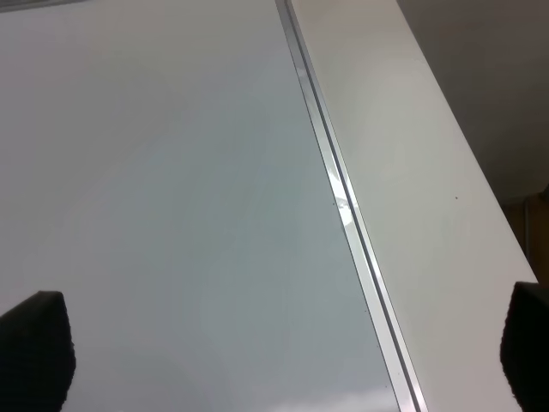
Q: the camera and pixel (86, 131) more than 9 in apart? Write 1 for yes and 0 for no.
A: 1
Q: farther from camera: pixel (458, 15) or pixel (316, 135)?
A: pixel (458, 15)
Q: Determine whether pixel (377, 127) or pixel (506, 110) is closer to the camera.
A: pixel (377, 127)
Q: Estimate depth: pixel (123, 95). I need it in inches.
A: 20.6 in
